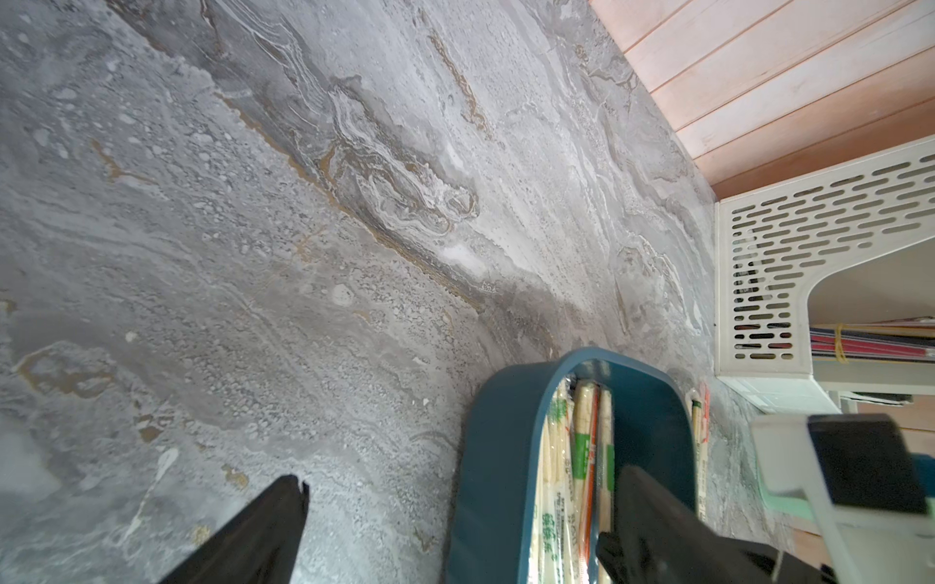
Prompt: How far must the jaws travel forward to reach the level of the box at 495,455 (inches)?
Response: About 1.7 inches

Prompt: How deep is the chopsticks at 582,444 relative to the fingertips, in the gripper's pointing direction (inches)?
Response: About 3.5 inches

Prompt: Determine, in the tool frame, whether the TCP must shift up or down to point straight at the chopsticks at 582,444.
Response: Down

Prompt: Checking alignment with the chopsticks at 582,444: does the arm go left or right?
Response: Right

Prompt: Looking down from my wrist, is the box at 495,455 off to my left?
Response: No

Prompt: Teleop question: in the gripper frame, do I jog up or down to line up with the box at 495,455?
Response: Down

